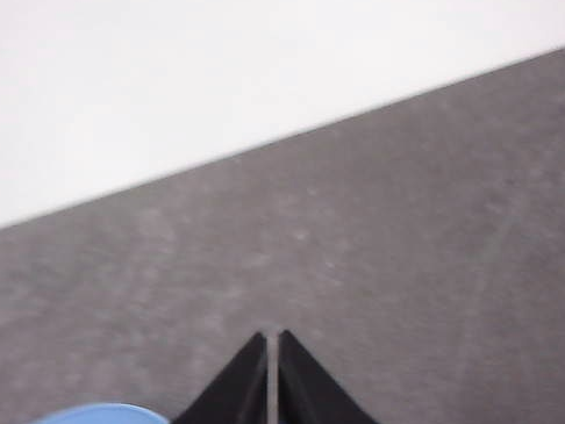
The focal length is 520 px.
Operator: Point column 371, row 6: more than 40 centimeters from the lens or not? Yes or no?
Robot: Yes
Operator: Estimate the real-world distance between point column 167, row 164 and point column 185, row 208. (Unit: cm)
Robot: About 13.2 centimeters, straight-line.
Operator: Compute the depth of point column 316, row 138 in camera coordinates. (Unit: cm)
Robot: I'd say 69.1 centimeters.
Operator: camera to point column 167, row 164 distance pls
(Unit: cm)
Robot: Point column 167, row 164 sits about 74.1 centimeters away.
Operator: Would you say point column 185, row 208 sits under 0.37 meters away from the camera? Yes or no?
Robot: No
